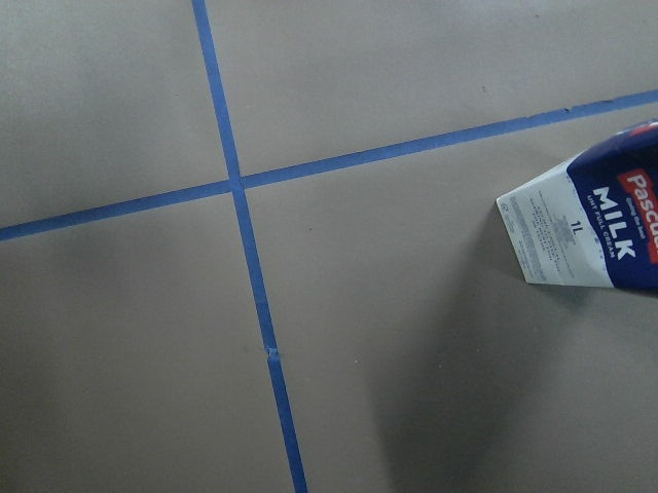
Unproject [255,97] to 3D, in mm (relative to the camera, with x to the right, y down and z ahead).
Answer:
(-58, -119, 372)

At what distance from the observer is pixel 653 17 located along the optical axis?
37.2cm

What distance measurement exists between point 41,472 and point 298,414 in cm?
20.2

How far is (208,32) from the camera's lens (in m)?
0.373

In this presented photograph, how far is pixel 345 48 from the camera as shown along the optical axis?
1.223 feet

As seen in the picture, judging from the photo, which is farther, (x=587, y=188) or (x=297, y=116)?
(x=297, y=116)

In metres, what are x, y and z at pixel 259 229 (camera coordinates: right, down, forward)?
(-0.054, -0.015, 0.369)

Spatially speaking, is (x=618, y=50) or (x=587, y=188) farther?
(x=618, y=50)

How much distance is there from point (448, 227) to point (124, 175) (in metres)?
0.254

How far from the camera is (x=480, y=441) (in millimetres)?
364

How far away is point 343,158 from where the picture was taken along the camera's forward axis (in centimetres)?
37.1

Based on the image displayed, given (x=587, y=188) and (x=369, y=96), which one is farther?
(x=369, y=96)

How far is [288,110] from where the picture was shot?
372 millimetres

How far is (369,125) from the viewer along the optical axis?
0.371 m

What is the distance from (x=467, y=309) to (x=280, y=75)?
232 mm

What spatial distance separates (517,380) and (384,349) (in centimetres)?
10.5

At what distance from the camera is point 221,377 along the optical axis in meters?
0.366

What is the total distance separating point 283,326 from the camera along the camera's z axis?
1.205 feet

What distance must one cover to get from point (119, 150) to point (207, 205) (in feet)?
0.265

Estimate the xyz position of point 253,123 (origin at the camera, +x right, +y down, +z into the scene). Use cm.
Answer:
(-5.9, -9.8, 37.2)

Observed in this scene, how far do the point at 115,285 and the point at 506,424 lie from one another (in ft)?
1.042
